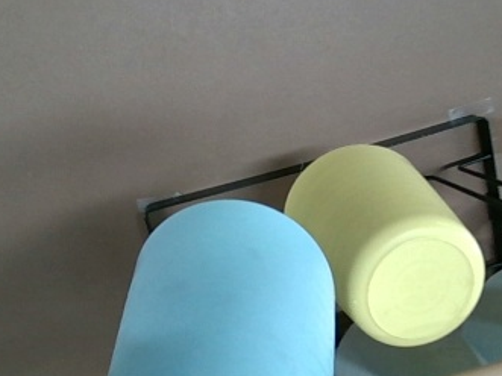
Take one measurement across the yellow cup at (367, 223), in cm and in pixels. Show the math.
Physical size ≈ 10.4 cm
Edges: (316, 161), (454, 329)
Size in pixels = √((454 - 316)² + (329 - 161)²) = 217 px
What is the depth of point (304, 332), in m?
0.150
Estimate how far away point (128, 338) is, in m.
0.151
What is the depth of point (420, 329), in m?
0.237
